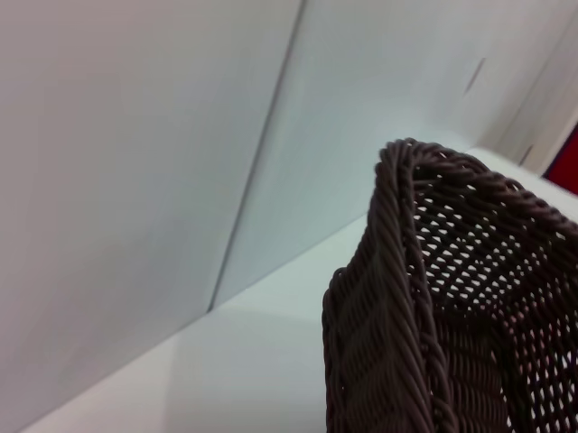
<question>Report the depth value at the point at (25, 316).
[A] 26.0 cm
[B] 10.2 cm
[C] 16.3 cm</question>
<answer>A</answer>
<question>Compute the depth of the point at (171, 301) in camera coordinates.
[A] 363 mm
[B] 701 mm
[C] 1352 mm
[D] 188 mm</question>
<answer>A</answer>
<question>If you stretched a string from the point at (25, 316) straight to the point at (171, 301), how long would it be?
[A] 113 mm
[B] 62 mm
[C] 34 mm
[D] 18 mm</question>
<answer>A</answer>
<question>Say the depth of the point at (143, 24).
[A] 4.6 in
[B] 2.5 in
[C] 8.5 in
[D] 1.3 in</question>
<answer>C</answer>
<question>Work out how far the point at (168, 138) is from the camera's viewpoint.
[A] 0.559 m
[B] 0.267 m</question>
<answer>B</answer>
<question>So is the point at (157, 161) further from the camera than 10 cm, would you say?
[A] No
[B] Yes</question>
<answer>B</answer>
